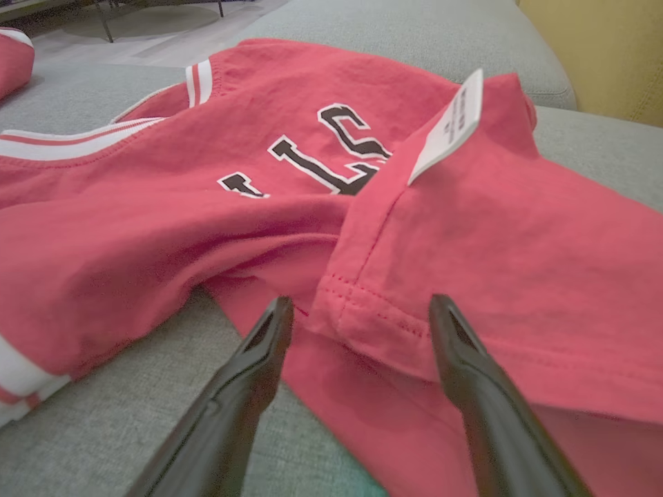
Seen from the camera, the spot at pixel (x=350, y=333) lies at a depth of 99 mm.
Of the spot at pixel (x=99, y=295) and the spot at pixel (x=68, y=137), the lower depth value goes to the spot at pixel (x=99, y=295).
The distance from the camera to the spot at pixel (x=113, y=288) comes out to 113 mm.
